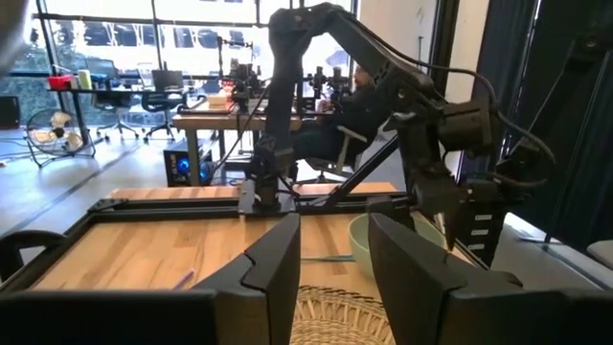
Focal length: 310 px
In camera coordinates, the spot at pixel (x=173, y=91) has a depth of four hundred thirty-nine centimetres.
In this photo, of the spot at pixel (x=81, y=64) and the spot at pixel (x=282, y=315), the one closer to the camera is the spot at pixel (x=282, y=315).
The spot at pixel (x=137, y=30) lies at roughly four hundred twenty-three centimetres from the camera.
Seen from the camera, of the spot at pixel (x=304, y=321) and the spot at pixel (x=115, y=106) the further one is the spot at pixel (x=115, y=106).
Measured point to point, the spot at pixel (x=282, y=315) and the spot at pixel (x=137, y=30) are five hundred nineteen centimetres apart.
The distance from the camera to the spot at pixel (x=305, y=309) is forty-five centimetres.
